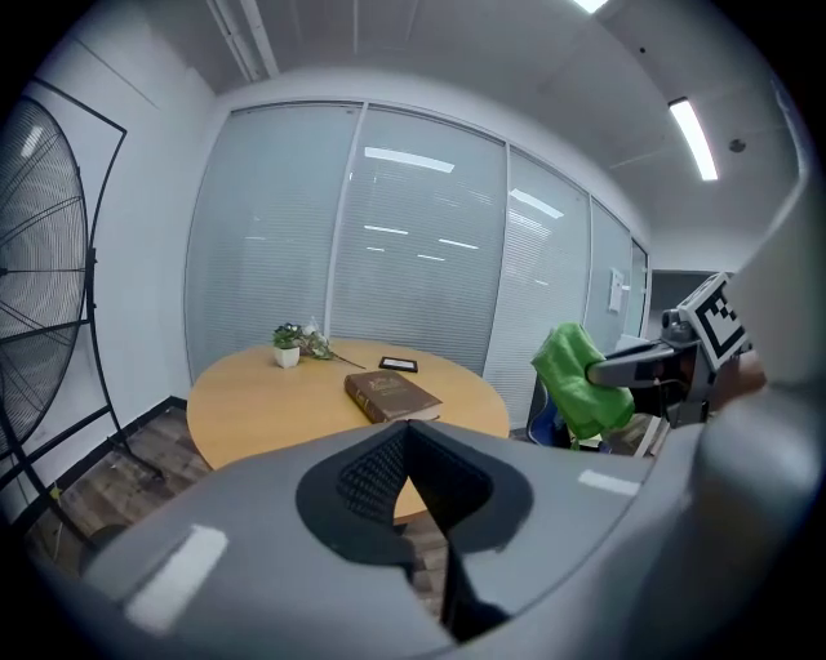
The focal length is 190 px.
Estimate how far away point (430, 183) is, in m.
1.07
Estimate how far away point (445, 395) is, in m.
0.58
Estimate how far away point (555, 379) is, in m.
0.20
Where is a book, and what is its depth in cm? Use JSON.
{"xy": [390, 395], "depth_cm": 44.3}
